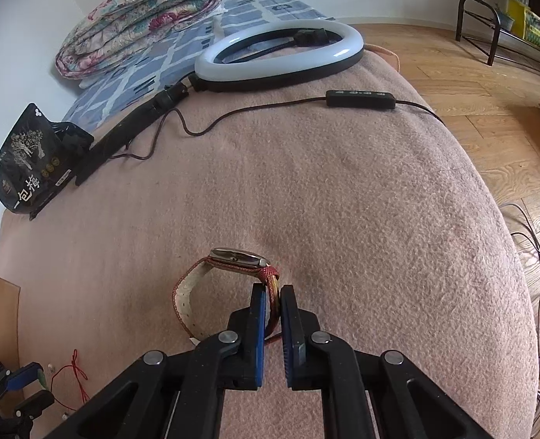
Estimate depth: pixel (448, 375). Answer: around 9.1 cm
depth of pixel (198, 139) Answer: around 23.6 cm
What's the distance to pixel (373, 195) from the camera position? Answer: around 15.8 cm
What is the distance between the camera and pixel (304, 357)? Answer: around 7.1 cm
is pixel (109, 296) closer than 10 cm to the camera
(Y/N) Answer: N
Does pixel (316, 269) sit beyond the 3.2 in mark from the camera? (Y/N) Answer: Y
